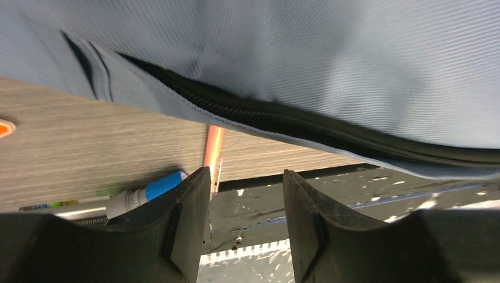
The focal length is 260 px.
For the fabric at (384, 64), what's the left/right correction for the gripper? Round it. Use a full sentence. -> Compared with the fingertips, the fabric sits off to the side by 2 inches to the right.
